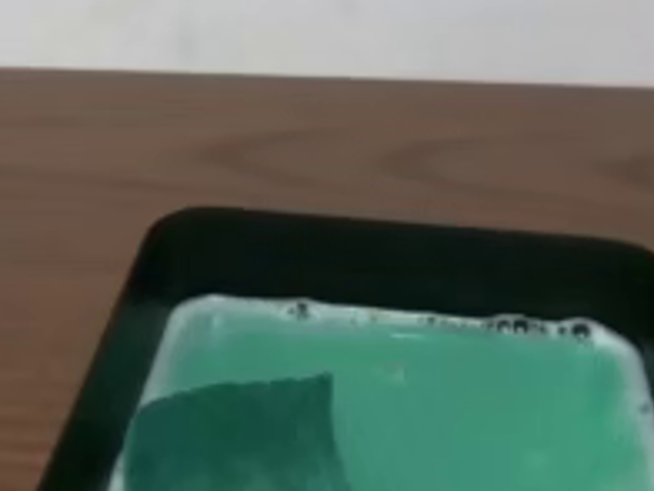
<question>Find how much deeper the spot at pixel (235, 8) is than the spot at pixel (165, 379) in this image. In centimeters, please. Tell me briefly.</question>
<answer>By about 20.9cm.</answer>
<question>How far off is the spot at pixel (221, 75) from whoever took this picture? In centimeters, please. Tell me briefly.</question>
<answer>Approximately 60.5cm.</answer>
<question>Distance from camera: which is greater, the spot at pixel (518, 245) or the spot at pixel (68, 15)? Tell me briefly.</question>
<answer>The spot at pixel (68, 15), by depth.</answer>
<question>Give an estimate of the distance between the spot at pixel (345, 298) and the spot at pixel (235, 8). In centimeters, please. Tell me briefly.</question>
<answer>It comes to 23.6cm.</answer>
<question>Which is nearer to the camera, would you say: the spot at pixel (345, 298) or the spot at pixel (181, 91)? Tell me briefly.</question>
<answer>It looks like the spot at pixel (345, 298) is nearer.</answer>
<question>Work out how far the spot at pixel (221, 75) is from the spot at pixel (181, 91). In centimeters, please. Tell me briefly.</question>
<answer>It comes to 2.8cm.</answer>
